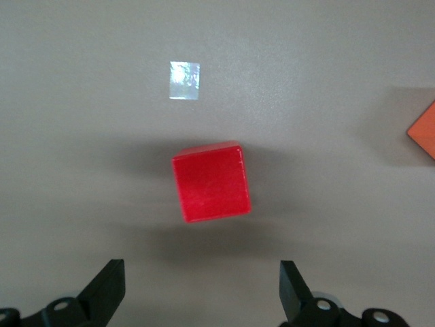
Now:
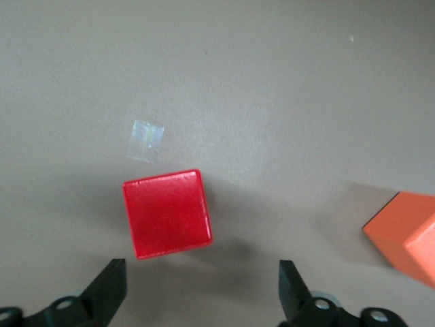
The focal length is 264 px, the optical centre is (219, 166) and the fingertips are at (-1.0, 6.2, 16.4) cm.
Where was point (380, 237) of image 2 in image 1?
[426, 138]
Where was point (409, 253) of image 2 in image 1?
out of view
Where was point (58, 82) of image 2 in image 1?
[92, 37]
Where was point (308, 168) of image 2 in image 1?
[347, 80]
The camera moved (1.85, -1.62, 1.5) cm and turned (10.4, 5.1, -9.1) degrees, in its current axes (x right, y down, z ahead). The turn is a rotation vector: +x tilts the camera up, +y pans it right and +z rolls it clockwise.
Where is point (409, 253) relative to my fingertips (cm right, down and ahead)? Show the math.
Match in image 1: out of view, so can't triangulate
Depth ≈ 18.1 cm
Right of the camera ≈ 13.2 cm
Down from the camera ≈ 6.0 cm
Offset = (right, down, depth) - fingertips = (13.2, 6.0, 18.1) - (-1.0, 6.2, 16.4) = (14.2, -0.2, 1.7) cm
Between the fingers? no
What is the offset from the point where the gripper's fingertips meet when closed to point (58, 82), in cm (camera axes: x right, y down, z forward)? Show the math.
Match in image 1: (92, 37)
Lens distortion: small
Without the rotation = (92, 37) rotated by (-10.4, -5.1, 9.1) degrees = (91, 69)
Parallax in x = 91 - 58 = 33 px
Pixels from centre = 91 - 219 = -128 px
Depth = (focal length * move right - pixels from centre * move ahead) / parallax = (264 * 1.85 - (-128) * 1.5) / 33 = (488.4 - (-192)) / 33 = 680.4 / 33 = 20.6 cm
Right of the camera = (x - centre x) * depth / focal length = (58 - 219) * 20.6 / 264 = -12.6 cm
Down from the camera = (y - centre y) * depth / focal length = (82 - 166) * 20.6 / 264 = -6.6 cm
Offset = (right, down, depth) - fingertips = (-12.6, -6.6, 20.6) - (-1.0, 6.2, 16.4) = (-11.6, -12.8, 4.2) cm
Between the fingers? no
